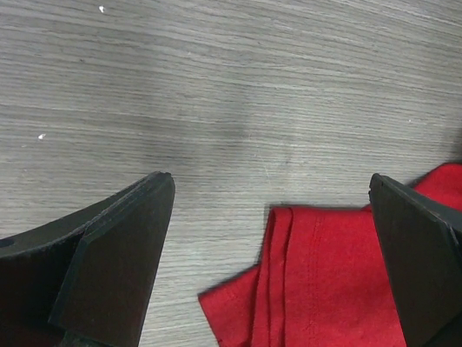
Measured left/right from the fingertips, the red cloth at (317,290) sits 3.0 cm to the right.
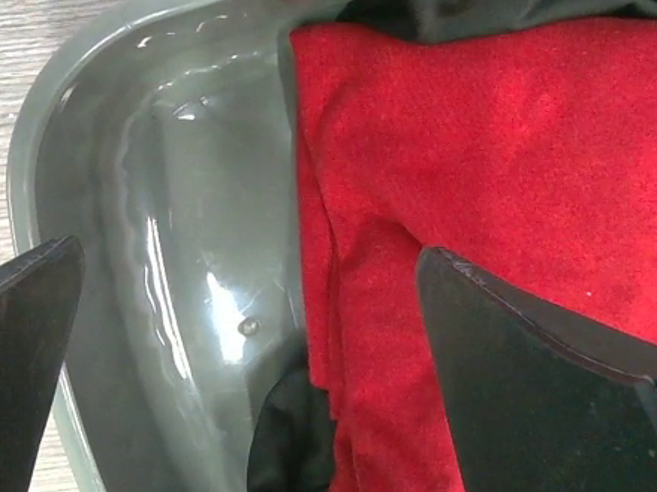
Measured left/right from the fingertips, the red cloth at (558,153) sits 10.0 cm to the right.
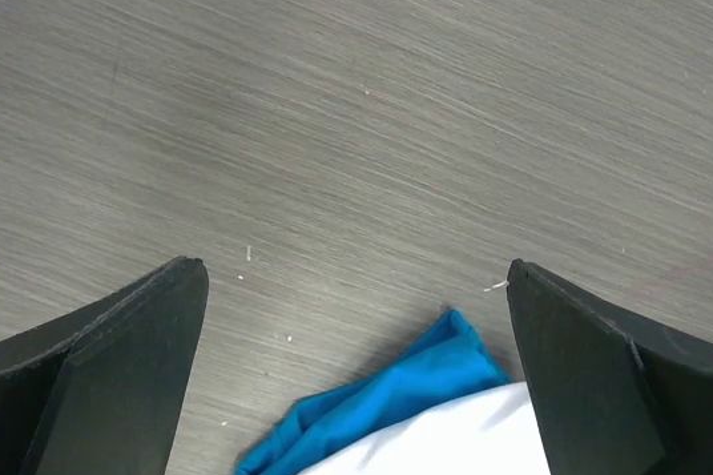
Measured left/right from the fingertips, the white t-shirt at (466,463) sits 6.4 cm to the right.
